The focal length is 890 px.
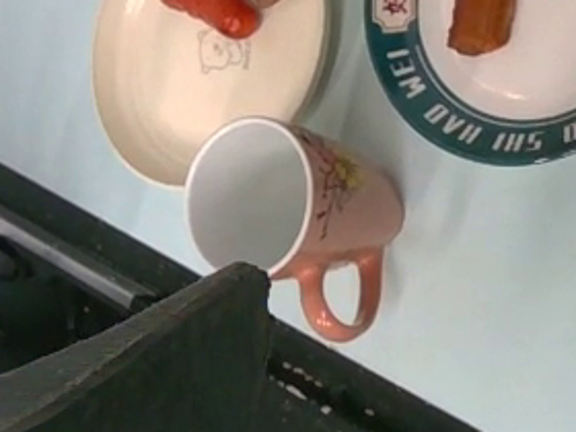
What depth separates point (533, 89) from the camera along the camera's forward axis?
460mm

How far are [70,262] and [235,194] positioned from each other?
0.245m

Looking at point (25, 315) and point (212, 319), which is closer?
point (212, 319)

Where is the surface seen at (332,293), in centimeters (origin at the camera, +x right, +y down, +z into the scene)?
(2.8, 4.5, 53.6)

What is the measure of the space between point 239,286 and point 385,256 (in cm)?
38.9

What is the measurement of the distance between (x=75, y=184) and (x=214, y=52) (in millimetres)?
161

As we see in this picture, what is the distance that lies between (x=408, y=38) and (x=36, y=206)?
1.141 feet

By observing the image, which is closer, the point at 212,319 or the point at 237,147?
the point at 212,319

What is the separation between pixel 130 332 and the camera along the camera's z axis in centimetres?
11.7

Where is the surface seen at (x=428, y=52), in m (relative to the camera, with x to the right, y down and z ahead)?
(0.080, -0.094, 0.502)

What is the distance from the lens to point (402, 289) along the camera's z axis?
0.515m

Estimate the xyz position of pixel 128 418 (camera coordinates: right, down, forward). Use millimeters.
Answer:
(-16, 22, 105)

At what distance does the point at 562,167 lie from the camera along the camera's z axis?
0.453 m

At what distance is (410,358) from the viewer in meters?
0.509

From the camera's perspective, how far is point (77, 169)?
0.704 meters

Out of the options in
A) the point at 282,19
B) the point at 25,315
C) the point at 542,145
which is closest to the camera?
the point at 542,145

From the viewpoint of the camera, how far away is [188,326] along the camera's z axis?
12.1cm

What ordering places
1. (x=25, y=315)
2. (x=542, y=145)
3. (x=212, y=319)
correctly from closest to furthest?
(x=212, y=319) < (x=542, y=145) < (x=25, y=315)

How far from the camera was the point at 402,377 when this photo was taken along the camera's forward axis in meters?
0.512

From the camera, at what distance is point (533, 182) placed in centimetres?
46.3

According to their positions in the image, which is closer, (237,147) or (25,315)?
(237,147)

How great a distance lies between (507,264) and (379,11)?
165mm

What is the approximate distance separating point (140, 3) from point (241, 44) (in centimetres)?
9.5
